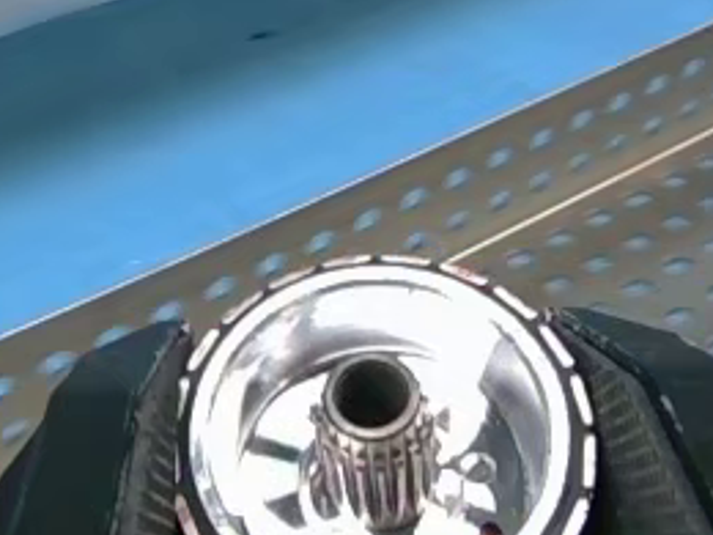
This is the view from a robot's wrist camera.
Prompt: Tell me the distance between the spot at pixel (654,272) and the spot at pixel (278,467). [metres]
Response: 0.229

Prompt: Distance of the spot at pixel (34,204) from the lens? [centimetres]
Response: 35.7

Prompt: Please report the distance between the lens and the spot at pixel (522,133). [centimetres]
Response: 31.1

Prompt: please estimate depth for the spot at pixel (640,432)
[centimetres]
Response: 8.0

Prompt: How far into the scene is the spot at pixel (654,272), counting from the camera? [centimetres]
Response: 30.4

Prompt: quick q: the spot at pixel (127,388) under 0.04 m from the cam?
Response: no

